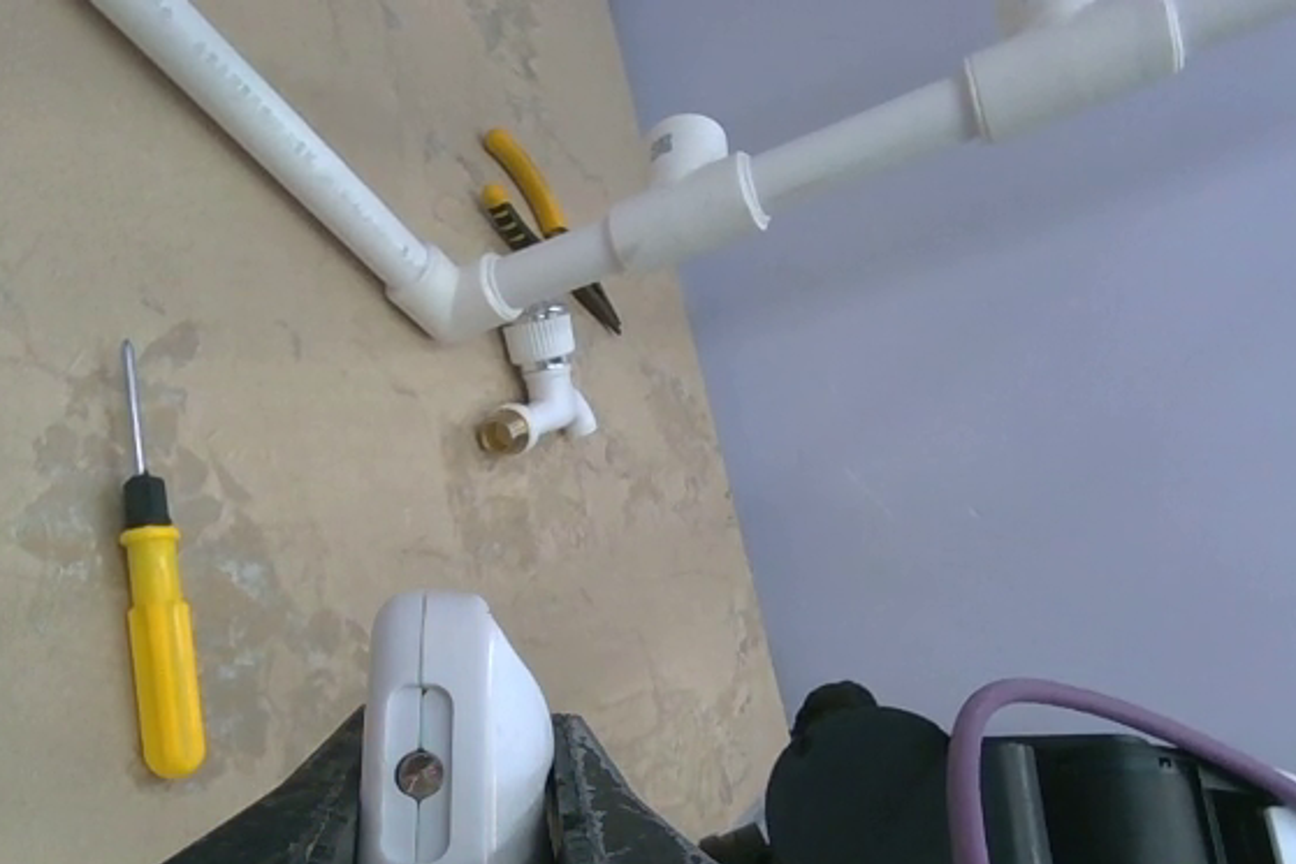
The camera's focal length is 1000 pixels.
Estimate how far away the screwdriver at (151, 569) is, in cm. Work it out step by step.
Actual size ≈ 14.9 cm
Opposite edges: (123, 348), (178, 776)
Size in the image = √((178 − 123)² + (776 − 348)²) = 432 px
Depth = focal length × actual size / size in the image = 1000 × 14.9 / 432 = 34.5 cm
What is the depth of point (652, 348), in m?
0.75
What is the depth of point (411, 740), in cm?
10.6
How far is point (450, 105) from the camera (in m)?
0.57
